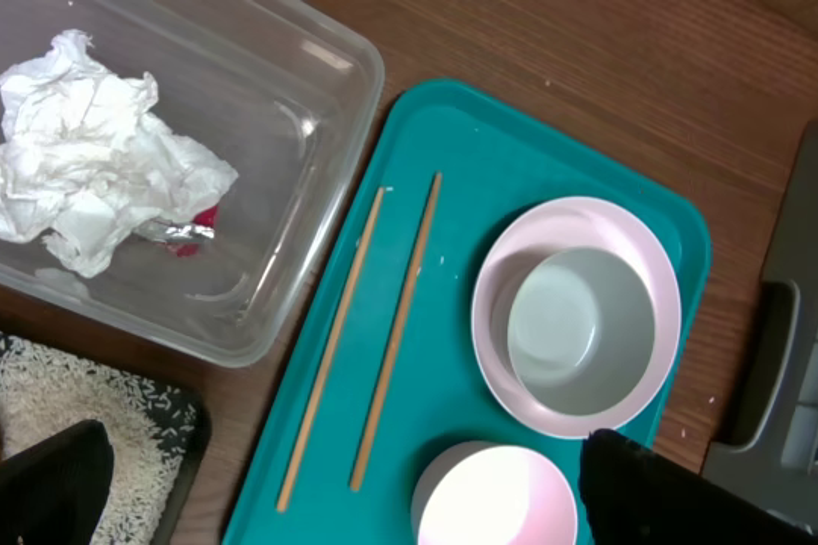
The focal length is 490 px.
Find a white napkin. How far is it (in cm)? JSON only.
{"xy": [93, 171], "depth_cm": 26.8}
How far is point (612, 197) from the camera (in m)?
0.409
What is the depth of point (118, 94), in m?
0.282
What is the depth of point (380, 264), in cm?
36.1
